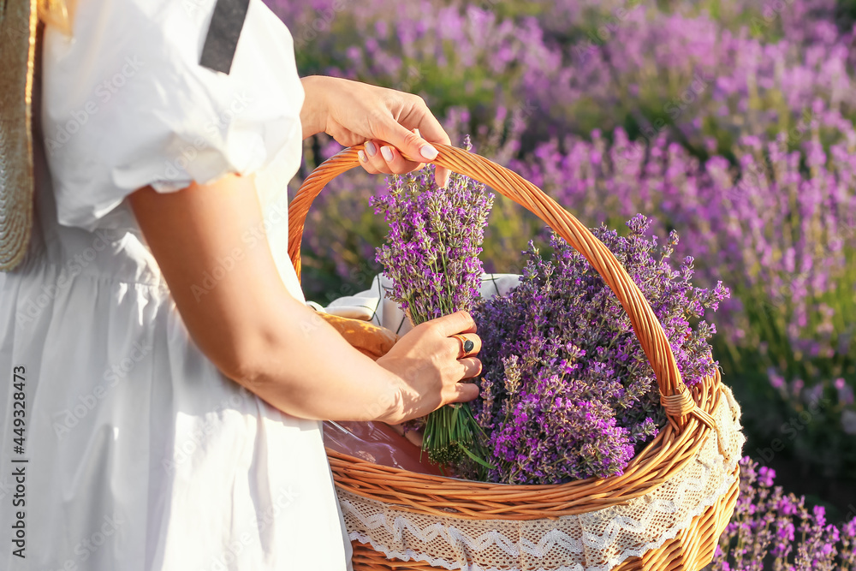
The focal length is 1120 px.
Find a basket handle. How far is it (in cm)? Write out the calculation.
Location: (555, 222)
Opposite edges: (340, 153), (713, 420)
Apparent size = √((713 - 340)² + (420 - 153)²) = 459 px
Actual size ≈ 43.0 cm
Distance = focal length × actual size / apparent size = 1120 × 43.0 / 459 = 104.9 cm
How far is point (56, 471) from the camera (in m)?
0.889
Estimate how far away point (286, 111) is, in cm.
82.5
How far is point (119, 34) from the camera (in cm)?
77.7
